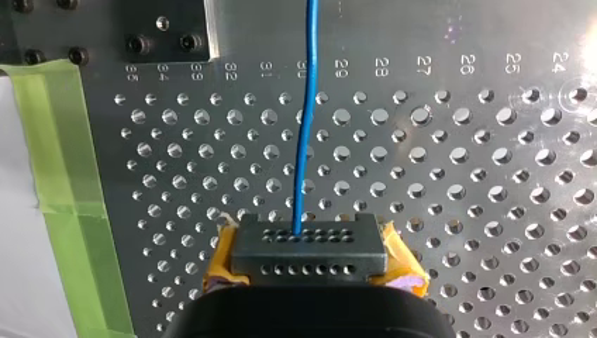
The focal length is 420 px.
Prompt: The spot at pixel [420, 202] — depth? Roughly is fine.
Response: 9in

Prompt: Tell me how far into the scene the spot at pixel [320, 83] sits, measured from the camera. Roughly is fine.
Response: 9in

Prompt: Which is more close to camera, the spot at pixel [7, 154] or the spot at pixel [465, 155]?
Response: the spot at pixel [465, 155]

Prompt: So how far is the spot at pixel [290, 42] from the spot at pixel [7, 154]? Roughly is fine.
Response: 8in

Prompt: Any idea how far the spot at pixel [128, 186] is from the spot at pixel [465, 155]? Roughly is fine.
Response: 8in

